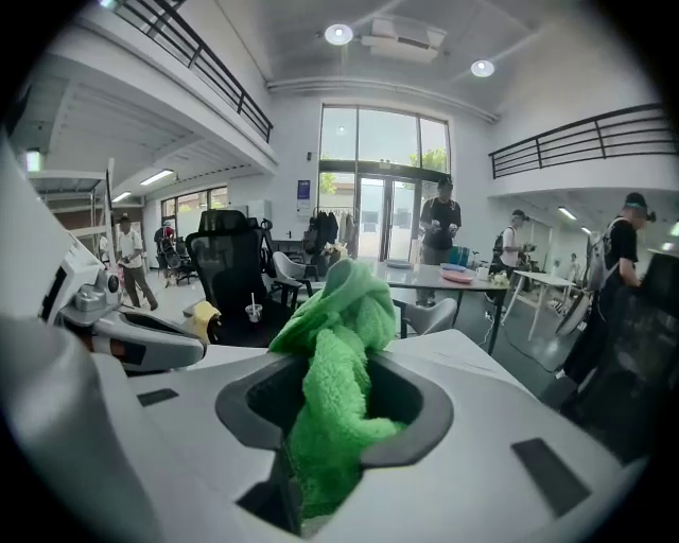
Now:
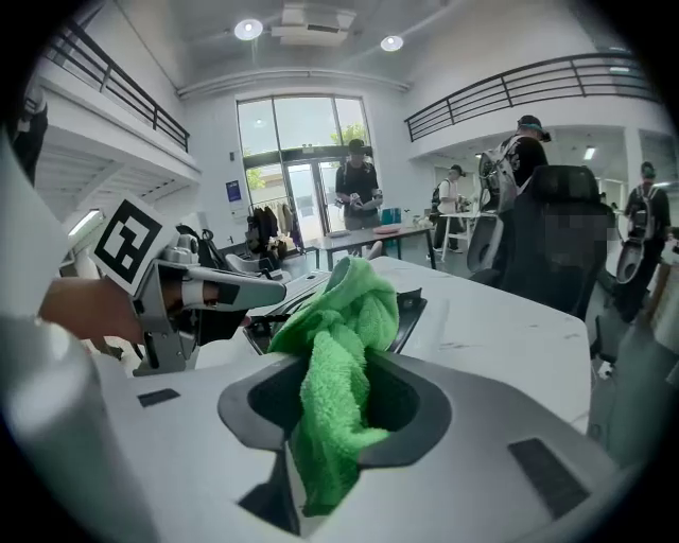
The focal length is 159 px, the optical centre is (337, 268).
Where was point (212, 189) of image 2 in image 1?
[284, 182]
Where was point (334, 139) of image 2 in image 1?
[413, 160]
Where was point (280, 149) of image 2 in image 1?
[357, 159]
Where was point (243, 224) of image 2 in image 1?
[305, 223]
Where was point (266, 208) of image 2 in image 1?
[331, 214]
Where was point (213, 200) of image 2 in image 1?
[283, 193]
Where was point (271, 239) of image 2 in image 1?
[327, 244]
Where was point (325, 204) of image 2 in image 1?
[390, 224]
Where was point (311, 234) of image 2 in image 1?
[367, 251]
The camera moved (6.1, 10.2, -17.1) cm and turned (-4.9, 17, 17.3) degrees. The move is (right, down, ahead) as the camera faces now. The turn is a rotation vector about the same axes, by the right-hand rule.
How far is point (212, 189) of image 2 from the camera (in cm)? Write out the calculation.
Same point in image 1: (284, 182)
Lens distortion: too large to triangulate
Estimated depth ≈ 284.6 cm
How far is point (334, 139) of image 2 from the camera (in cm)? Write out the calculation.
Same point in image 1: (413, 160)
Lens distortion: too large to triangulate
Estimated depth ≈ 356.5 cm
